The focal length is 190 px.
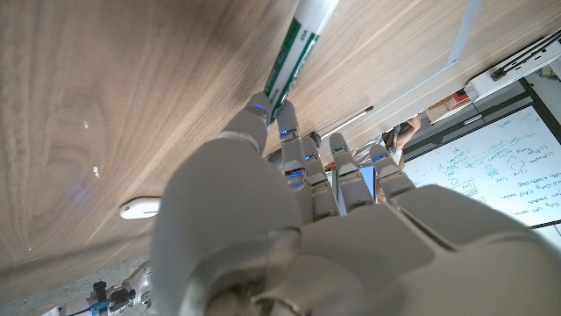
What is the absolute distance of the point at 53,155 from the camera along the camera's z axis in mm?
160

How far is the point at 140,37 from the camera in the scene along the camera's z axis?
0.358 feet

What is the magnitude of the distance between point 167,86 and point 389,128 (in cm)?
62.9

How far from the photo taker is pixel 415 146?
1.84 meters

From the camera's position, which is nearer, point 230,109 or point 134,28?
point 134,28

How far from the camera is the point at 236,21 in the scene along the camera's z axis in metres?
0.12

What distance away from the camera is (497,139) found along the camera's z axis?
1.51 m

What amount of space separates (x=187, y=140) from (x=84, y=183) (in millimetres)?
117

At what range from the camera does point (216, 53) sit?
137mm

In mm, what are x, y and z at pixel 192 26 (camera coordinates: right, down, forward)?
(-53, -77, 115)

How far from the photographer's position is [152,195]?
0.32 m

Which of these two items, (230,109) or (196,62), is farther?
(230,109)

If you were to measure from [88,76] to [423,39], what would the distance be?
1.047 feet

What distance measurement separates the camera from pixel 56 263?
18.06 inches

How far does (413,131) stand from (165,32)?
1755mm

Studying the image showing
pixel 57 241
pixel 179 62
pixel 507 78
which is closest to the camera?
pixel 179 62

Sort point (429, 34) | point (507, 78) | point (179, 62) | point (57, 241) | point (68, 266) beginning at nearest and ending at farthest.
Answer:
point (179, 62), point (429, 34), point (57, 241), point (507, 78), point (68, 266)

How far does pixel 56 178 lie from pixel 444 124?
2291 millimetres

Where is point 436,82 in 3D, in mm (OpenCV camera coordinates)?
(312, -158, 390)

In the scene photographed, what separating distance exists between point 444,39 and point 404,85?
86 mm

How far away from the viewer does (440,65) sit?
1.048ft

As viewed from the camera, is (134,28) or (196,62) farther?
(196,62)

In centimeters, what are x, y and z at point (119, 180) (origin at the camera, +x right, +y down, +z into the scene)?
(-19.8, 1.4, 23.8)
